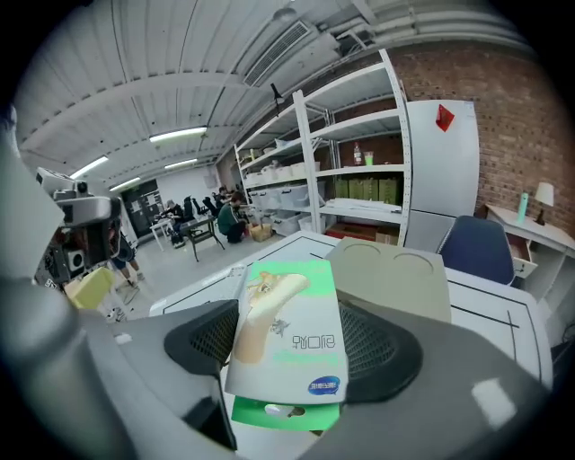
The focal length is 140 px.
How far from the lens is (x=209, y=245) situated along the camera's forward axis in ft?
8.93

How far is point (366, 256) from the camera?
0.863 feet

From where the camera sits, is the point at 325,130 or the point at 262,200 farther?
the point at 262,200

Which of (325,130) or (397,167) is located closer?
(397,167)

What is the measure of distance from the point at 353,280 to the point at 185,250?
349.9 centimetres

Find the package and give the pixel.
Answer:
(285, 340)

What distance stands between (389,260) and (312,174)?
4.719ft

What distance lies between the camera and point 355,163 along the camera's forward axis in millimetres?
1152

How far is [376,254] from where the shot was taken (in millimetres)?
260

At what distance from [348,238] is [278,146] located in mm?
2065

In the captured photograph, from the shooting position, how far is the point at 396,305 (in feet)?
0.49

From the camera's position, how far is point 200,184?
540.1 cm

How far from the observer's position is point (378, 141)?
1258 mm

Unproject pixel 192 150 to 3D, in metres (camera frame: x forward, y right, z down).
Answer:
(3.925, -3.457, -3.058)

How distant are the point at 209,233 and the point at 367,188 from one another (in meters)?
2.71

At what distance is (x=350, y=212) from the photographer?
132.3cm

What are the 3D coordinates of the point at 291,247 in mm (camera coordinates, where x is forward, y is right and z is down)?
(464, 16, 49)
